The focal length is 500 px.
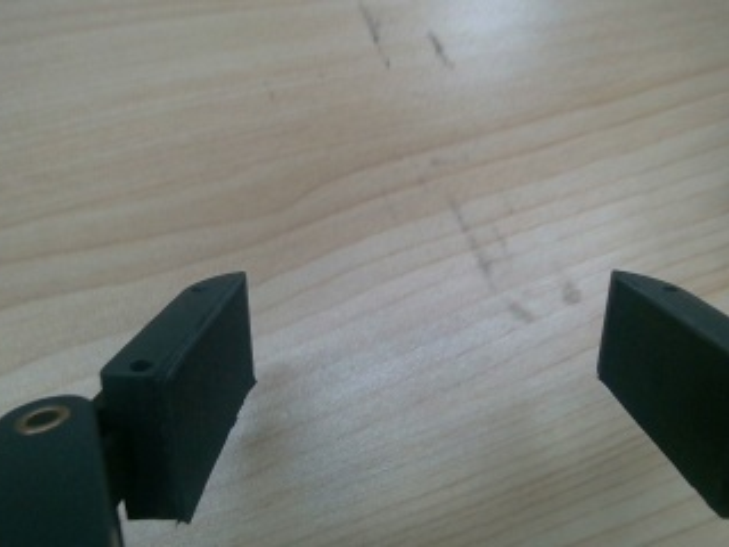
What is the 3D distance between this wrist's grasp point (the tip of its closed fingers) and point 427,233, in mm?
41

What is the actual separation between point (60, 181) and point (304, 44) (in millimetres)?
94

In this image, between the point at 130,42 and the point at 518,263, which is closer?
the point at 518,263

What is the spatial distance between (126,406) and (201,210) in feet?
0.302

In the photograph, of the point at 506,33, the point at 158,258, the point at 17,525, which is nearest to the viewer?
the point at 17,525

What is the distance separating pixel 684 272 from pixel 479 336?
6.9cm

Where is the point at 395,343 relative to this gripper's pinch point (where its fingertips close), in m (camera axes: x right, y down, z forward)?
(-0.004, 0.011, 0.021)

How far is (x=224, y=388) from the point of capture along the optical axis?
0.280 ft

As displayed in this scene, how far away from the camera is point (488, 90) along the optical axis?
0.175m

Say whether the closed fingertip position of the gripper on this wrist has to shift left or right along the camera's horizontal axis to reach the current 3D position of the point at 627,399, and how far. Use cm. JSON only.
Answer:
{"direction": "right", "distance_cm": 3.8}

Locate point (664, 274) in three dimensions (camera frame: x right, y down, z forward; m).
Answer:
(0.090, 0.000, 0.146)

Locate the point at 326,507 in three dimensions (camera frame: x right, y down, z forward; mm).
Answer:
(-9, 55, 116)

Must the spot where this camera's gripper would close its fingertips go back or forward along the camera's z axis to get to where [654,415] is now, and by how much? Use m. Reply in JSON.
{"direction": "back", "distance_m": 0.029}

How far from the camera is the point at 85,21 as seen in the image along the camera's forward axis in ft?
0.591

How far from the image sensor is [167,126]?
16.2 cm

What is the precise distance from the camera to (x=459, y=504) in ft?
0.386

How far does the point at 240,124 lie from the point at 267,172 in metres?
0.022

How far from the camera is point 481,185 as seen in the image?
0.514ft

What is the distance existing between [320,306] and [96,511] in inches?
3.58

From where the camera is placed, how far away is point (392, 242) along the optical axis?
0.147 meters

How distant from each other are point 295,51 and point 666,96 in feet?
0.447

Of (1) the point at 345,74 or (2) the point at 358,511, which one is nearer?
(2) the point at 358,511

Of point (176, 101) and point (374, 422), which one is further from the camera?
point (176, 101)

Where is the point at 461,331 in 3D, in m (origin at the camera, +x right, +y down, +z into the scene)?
(0.027, 0.016, 0.136)

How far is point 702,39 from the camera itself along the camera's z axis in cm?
19.2

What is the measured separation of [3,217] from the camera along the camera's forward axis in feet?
0.476

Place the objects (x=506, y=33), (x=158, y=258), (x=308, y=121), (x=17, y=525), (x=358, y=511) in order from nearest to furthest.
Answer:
(x=17, y=525)
(x=358, y=511)
(x=158, y=258)
(x=308, y=121)
(x=506, y=33)
